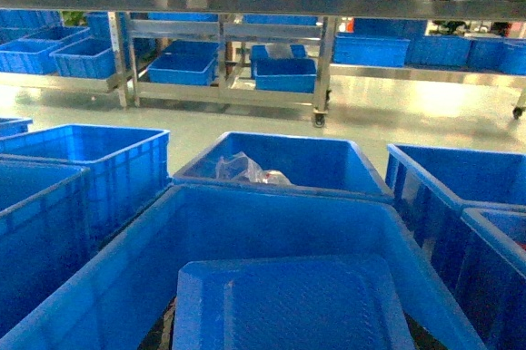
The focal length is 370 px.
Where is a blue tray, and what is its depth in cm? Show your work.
Location: (294, 343)
Endpoints: (173, 342), (412, 342)
Size in the image = 412 - 173 = 239 px
True size: about 4.4 cm
Distance from the camera = focal length * true size / size in the image = 370 * 4.4 / 239 = 6.8 cm
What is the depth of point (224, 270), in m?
0.07
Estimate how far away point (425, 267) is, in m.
0.36
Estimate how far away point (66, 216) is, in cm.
56.3
